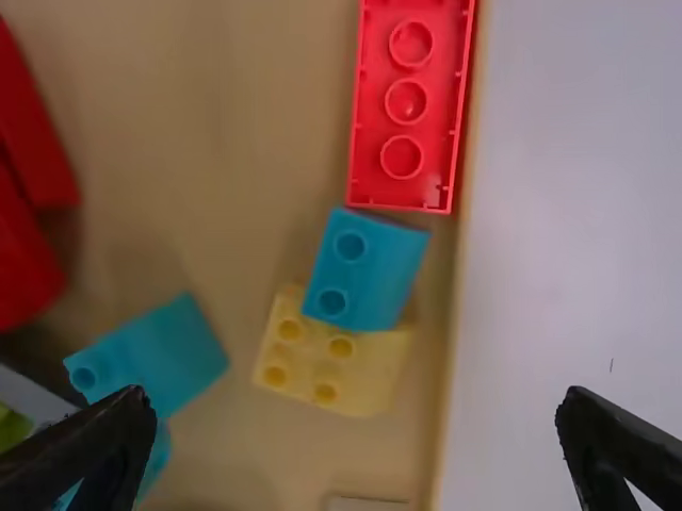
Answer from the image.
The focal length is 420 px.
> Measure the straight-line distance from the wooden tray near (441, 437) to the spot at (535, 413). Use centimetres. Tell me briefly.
Approximately 3.5cm.
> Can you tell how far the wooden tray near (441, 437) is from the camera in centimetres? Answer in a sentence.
The depth is 15.6cm.
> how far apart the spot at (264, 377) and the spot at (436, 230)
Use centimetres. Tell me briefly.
7.6cm or so.
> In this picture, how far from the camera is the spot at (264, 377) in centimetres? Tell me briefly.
13.9cm, roughly.
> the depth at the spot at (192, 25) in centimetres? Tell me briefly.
13.4cm or so.
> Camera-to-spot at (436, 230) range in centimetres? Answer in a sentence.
It's roughly 14.1cm from the lens.
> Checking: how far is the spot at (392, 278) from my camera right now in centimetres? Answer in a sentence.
Its depth is about 12.4cm.
